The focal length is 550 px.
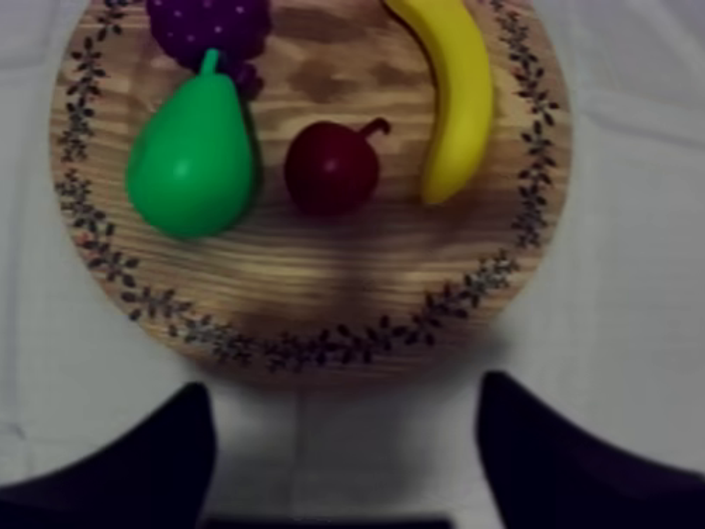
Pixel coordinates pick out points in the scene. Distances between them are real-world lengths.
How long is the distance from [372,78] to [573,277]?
0.539 feet

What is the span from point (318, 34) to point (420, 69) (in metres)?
0.061

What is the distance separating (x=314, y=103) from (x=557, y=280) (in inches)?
6.76

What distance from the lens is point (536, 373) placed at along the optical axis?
302 mm

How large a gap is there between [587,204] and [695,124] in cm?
11.5

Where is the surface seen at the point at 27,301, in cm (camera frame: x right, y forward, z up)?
(-18.5, 27.1, -2.1)

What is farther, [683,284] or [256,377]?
[683,284]

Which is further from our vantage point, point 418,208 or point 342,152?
point 418,208

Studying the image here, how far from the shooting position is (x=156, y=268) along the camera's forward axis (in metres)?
0.273

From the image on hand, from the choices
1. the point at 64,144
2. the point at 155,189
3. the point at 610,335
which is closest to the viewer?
the point at 155,189

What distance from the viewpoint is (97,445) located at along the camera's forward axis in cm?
27.5

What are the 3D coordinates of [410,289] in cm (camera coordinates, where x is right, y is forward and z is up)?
(3.0, 28.6, -1.3)

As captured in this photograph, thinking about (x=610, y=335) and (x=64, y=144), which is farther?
(x=610, y=335)

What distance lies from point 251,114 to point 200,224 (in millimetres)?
76

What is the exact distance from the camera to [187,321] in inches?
10.70

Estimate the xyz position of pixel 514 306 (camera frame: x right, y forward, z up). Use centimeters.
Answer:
(9.2, 30.1, -2.4)

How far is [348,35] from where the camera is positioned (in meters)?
0.292

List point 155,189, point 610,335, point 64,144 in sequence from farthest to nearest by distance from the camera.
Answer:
1. point 610,335
2. point 64,144
3. point 155,189

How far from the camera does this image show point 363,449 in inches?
11.49

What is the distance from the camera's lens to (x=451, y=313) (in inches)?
11.22

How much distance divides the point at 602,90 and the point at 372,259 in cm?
18.4

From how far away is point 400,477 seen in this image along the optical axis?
0.294 meters

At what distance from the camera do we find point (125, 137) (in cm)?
27.5
